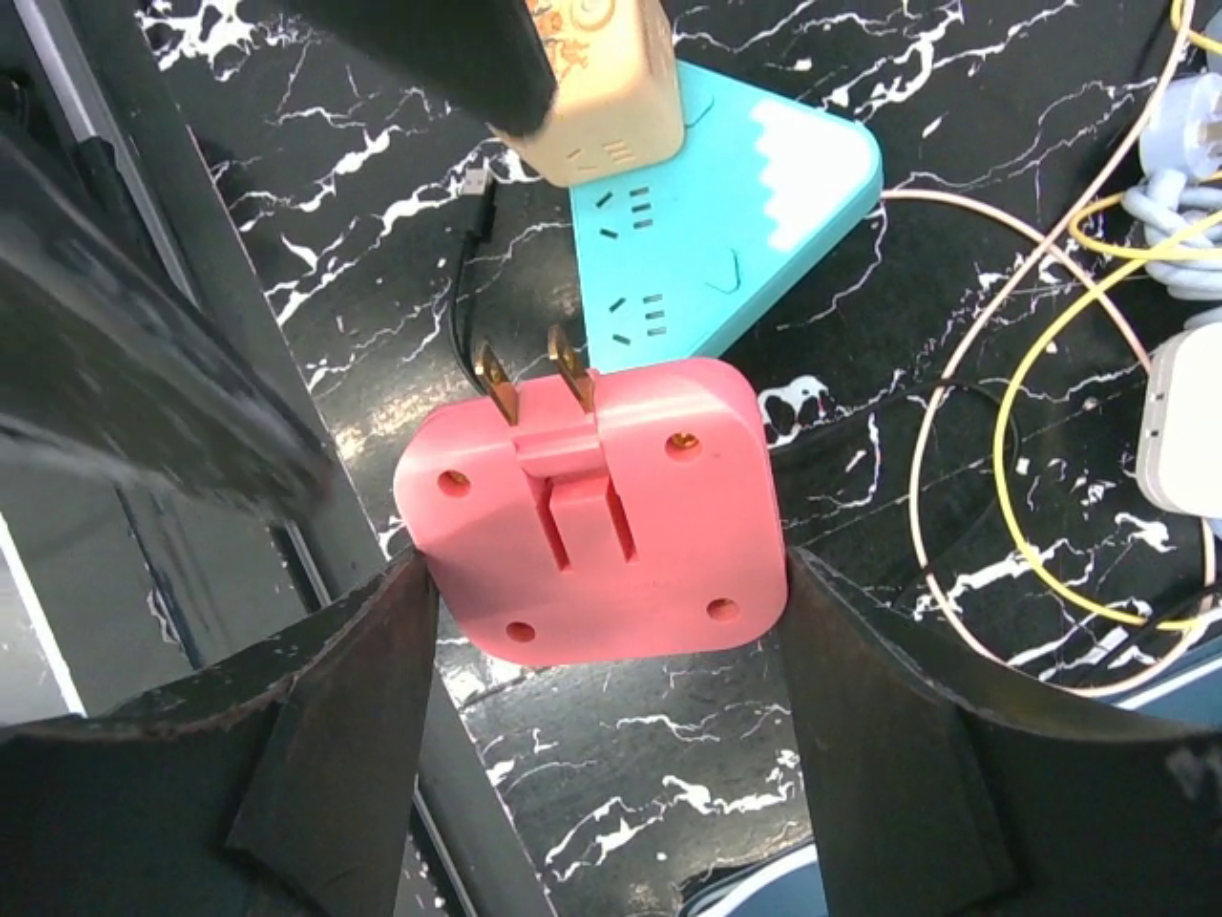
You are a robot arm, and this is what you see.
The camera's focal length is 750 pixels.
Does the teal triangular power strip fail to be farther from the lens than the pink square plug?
no
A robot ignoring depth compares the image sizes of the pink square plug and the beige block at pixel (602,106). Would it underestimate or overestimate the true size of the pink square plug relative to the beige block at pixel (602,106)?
overestimate
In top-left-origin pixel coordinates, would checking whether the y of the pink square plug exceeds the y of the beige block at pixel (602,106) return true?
yes
